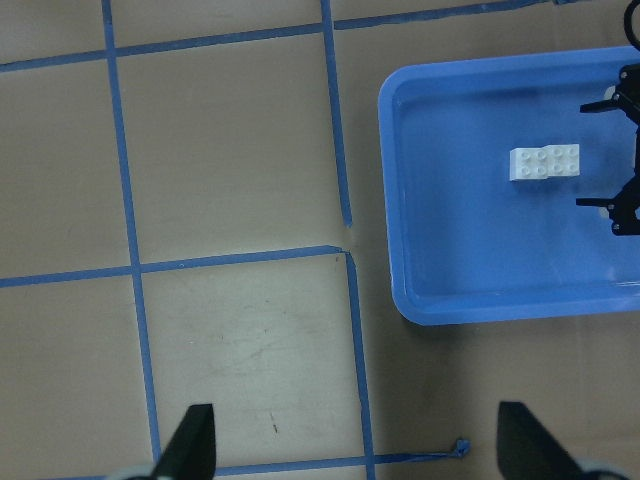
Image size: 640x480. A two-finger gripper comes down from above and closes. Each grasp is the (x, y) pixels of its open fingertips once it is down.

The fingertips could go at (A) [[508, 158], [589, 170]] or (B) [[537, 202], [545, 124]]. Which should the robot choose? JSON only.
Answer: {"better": "B", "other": "blocked"}

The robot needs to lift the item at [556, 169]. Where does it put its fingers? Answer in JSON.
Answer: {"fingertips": [[539, 138], [542, 189]]}

